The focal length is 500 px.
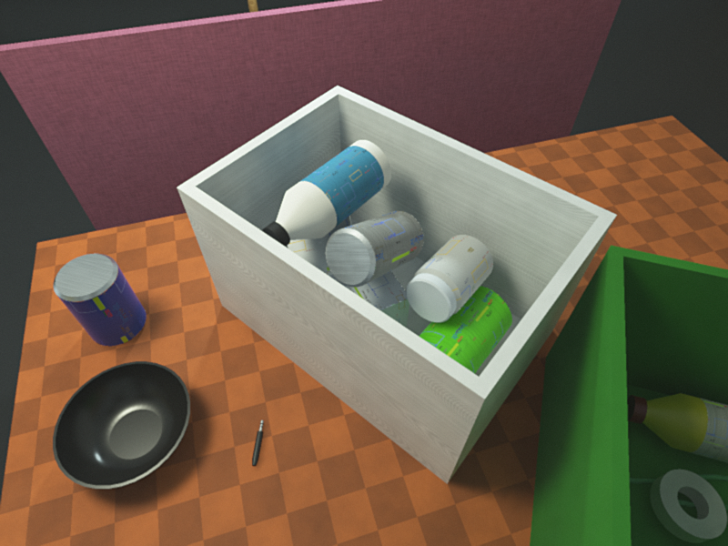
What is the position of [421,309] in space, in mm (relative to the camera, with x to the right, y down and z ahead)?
(68, 43, 585)

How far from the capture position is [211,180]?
55.0 cm

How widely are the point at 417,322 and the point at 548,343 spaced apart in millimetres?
176

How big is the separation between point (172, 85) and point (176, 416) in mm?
628

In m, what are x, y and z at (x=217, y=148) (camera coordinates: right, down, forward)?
(-0.310, -0.262, 1.050)

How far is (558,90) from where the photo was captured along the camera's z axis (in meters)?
1.206

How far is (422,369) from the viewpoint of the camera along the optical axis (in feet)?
1.379

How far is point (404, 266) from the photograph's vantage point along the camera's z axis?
748 mm

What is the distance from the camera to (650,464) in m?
0.565

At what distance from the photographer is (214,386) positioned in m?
0.628

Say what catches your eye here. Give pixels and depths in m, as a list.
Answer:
- bottle (684, 423): 0.539 m
- can (100, 298): 0.591 m
- bowl (121, 425): 0.592 m

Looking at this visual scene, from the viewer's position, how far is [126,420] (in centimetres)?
59.5

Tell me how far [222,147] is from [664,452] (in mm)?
931

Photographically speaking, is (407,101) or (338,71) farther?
(407,101)

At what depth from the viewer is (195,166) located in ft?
3.498

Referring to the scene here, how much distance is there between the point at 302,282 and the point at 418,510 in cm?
28.0

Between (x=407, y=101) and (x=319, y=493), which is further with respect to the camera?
(x=407, y=101)

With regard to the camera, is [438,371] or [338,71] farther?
[338,71]
